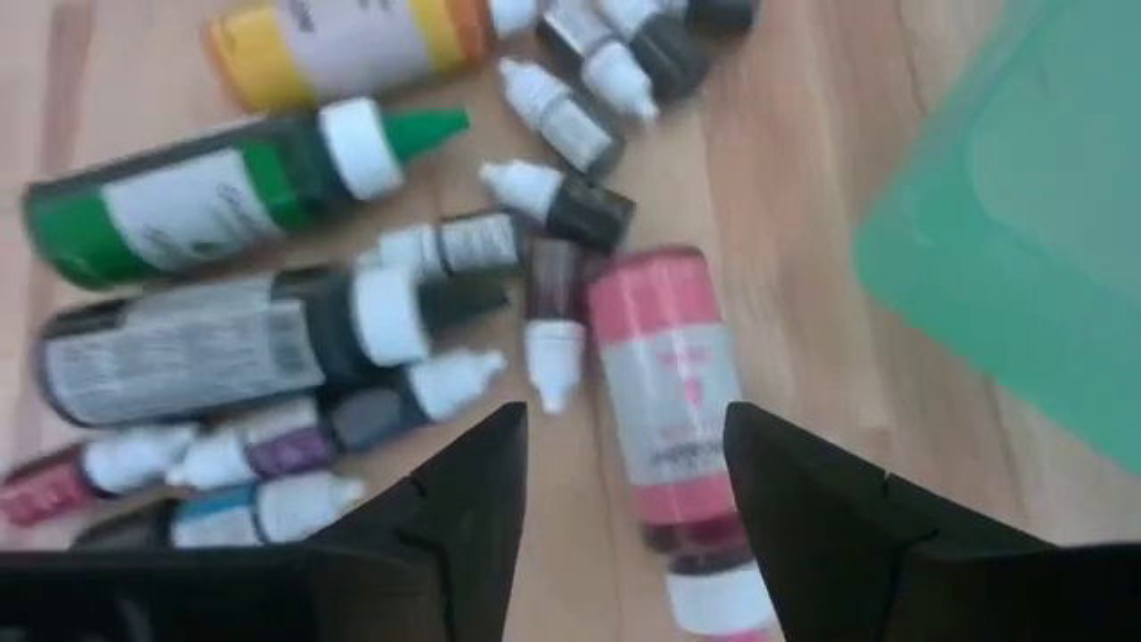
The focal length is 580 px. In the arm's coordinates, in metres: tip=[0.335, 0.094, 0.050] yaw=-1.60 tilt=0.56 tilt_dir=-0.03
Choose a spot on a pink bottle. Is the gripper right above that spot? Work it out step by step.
Pink bottle: at (664, 402)
Where the gripper would land: (612, 427)
Offset right in the picture ≈ 0.012 m
Offset up in the picture ≈ 0.006 m
Picture right, in the arm's axes = (cos(yaw), sin(yaw)) = (cos(-1.60), sin(-1.60)) = (-0.029, -1.000)
Picture up, in the arm's axes = (-sin(yaw), cos(yaw)) = (1.000, -0.029)
Move = offset right × picture right + offset up × picture up = 0.012 × (-0.029, -1.000) + 0.006 × (1.000, -0.029) = (0.006, -0.012) m
Target = tip + move = (0.335, 0.094) + (0.006, -0.012) = (0.341, 0.082) m
Distance to move = √(0.006² + (-0.012)²) = 0.013 m
Lined up (within 0.02 m)? 0.013 < 0.02, so yes
